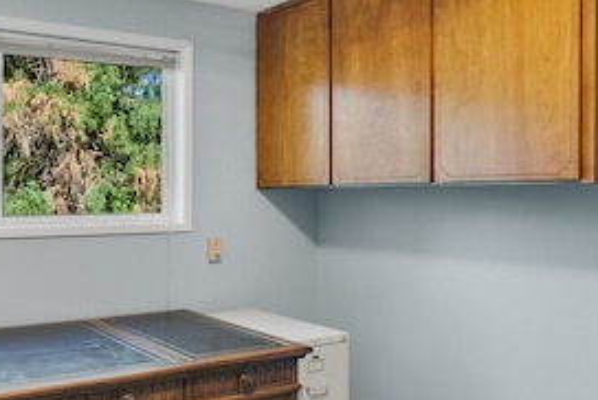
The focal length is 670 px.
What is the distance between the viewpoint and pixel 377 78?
116 inches

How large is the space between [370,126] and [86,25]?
4.37 feet

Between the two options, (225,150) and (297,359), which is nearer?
(297,359)

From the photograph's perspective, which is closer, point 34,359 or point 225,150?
point 34,359

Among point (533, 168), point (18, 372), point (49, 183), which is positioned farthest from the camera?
point (49, 183)

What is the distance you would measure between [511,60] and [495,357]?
1.28 m

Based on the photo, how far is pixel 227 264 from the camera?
342 cm

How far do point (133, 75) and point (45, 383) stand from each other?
5.72 feet

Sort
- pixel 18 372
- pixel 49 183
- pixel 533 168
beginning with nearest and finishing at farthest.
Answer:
pixel 18 372 < pixel 533 168 < pixel 49 183

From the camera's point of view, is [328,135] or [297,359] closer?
[297,359]

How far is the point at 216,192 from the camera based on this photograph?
3.38 metres

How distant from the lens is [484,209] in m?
3.07

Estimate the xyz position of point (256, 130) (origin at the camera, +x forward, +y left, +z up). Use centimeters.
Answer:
(355, 24, 36)

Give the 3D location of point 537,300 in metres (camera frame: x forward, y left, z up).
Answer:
(2.88, -0.92, -0.40)

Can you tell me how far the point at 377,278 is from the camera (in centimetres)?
351

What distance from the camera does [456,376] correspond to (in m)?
3.16

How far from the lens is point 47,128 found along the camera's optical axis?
2.93 m

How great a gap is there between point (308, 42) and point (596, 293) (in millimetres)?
1612

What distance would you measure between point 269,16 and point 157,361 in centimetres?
197

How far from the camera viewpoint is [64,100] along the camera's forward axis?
2.99 metres

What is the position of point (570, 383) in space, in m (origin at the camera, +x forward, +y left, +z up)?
(2.78, -1.00, -0.70)

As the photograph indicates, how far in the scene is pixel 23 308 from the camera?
8.90 feet

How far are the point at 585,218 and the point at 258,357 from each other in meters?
1.34
